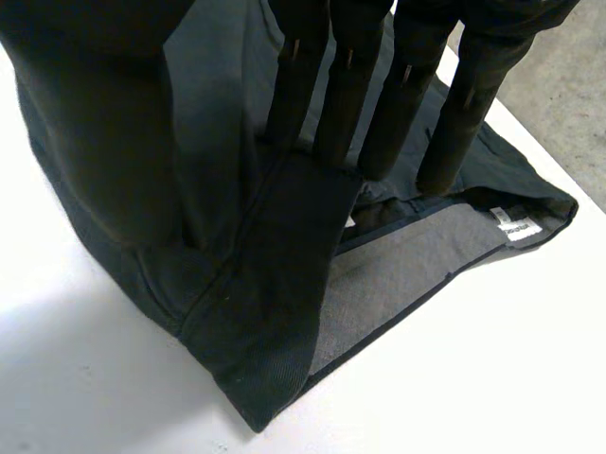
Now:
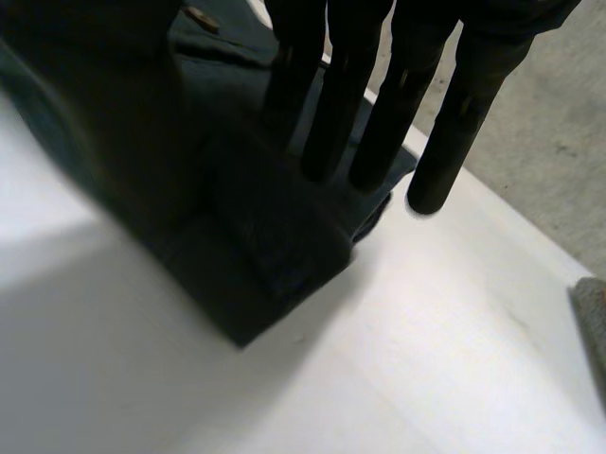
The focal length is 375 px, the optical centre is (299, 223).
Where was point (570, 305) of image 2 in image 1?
out of view
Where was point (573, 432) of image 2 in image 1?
out of view
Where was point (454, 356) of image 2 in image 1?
[558, 395]
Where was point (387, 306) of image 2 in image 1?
[508, 338]
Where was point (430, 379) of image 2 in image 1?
[533, 403]
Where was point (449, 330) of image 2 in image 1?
[559, 375]
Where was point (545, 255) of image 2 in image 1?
out of view
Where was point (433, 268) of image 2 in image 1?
[556, 320]
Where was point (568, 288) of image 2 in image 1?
out of view
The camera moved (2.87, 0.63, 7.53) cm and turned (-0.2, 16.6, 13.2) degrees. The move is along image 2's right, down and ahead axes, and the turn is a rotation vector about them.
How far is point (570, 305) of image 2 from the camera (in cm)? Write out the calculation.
In image 1: out of view, so can't triangulate
Estimated depth ≈ 36.9 cm
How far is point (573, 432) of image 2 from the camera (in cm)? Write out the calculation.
In image 1: out of view, so can't triangulate
Estimated depth ≈ 19.9 cm
